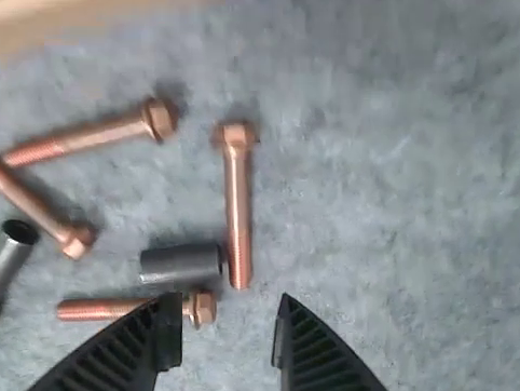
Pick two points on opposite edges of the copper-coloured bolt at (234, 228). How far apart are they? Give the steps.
Actual span ≈ 7.3 cm
Edge pixels: (234, 123), (234, 287)
Apparent span = 287 − 123 = 164 px
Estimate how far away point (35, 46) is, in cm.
19.5
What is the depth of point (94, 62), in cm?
19.8
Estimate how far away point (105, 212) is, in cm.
21.6
